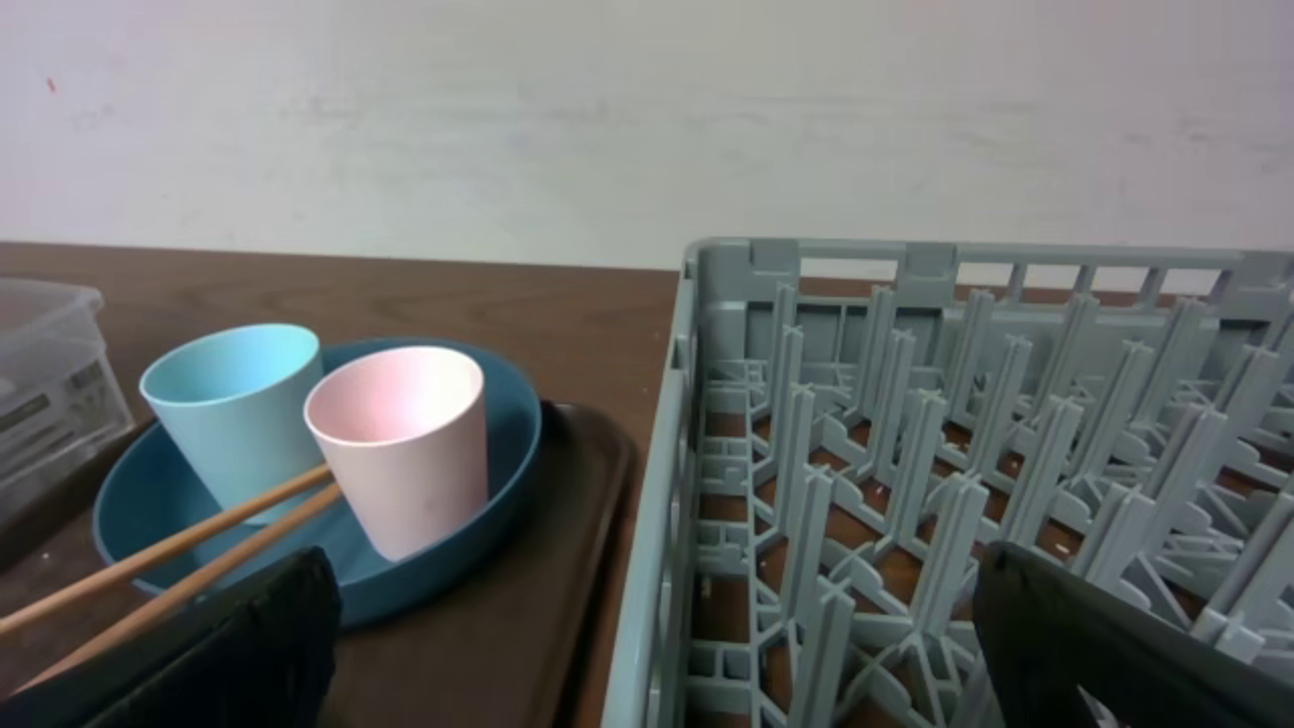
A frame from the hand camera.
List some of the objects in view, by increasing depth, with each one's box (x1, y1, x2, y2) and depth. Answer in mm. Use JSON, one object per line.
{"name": "wooden chopstick", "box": [0, 465, 330, 637], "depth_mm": 255}
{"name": "dark brown tray", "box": [0, 404, 633, 728], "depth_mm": 270}
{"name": "light blue cup", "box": [140, 324, 324, 510], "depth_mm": 277}
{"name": "blue plate", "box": [93, 338, 542, 627], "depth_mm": 308}
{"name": "pink cup", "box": [305, 346, 487, 562], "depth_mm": 316}
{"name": "clear plastic container", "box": [0, 279, 131, 522], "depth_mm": 351}
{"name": "gray plastic dish rack", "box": [603, 239, 1294, 728], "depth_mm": 369}

